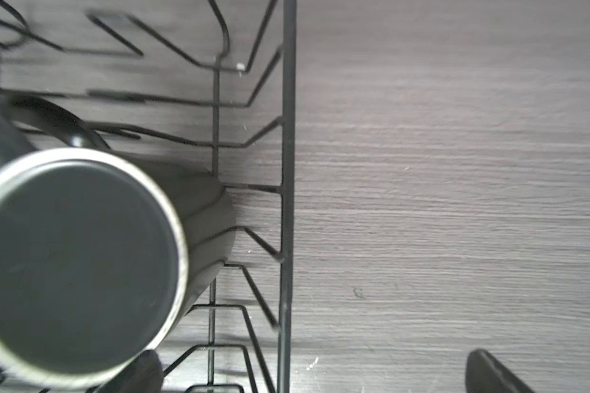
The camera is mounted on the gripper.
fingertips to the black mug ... 3.7 inches.
